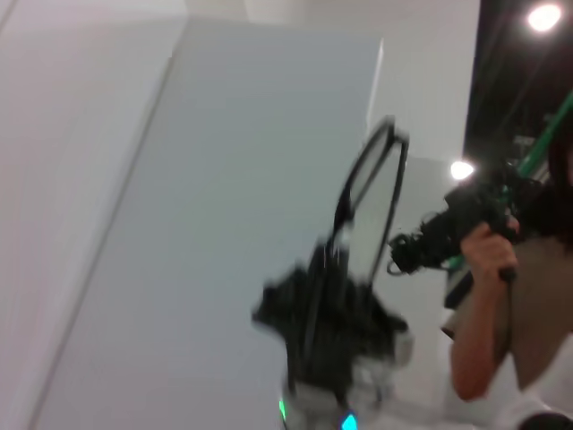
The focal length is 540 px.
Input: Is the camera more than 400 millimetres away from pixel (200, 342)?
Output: yes
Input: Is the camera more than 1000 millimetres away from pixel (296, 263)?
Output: no
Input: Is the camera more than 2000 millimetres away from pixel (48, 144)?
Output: no
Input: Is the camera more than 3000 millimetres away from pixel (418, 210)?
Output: no
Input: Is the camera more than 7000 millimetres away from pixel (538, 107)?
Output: no
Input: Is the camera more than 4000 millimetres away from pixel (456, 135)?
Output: no
